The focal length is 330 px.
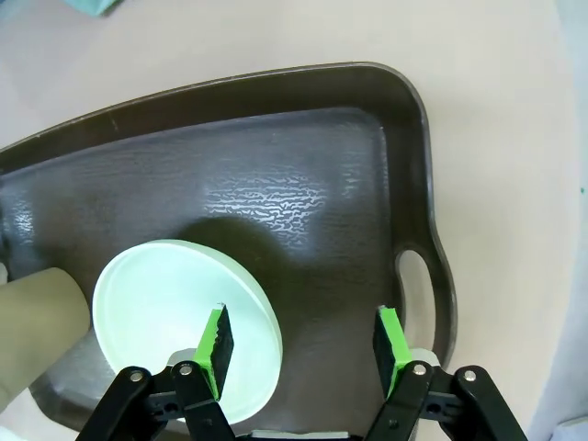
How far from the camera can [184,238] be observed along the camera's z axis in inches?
8.24

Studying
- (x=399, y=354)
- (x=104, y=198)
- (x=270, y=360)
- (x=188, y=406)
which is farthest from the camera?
(x=104, y=198)

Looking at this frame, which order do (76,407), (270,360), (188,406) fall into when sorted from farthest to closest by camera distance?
(76,407)
(270,360)
(188,406)

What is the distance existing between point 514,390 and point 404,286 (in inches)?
5.72

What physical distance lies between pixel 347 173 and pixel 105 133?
0.160 metres

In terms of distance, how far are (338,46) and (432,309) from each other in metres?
0.171

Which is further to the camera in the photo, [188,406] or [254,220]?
[254,220]

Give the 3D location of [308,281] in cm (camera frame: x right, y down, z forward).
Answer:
(0.8, 3.3, 20.4)

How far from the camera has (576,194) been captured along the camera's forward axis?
0.169 metres

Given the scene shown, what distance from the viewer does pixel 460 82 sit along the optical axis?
169 mm

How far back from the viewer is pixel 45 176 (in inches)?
8.58

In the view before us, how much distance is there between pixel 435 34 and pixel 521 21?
2.71 inches

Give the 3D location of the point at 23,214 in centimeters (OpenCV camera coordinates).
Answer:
(-24.5, -1.2, 22.9)

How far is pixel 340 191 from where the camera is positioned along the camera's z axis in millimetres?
191

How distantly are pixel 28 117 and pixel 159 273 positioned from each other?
20.3 centimetres

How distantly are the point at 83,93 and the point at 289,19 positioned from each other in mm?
161

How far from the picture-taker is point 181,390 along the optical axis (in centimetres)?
9.0

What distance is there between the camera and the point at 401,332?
0.115 m

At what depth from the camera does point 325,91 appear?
6.62 inches

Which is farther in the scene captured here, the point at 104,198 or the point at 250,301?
the point at 104,198

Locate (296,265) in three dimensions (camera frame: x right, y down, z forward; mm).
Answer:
(1, 23, 203)

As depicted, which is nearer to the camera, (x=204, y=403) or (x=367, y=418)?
(x=204, y=403)

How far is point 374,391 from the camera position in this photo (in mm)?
216
